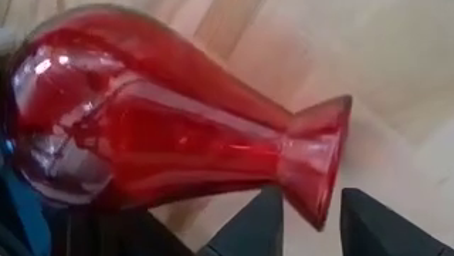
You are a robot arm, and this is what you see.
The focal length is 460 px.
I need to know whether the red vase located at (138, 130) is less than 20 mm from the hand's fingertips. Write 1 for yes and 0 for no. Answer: 0
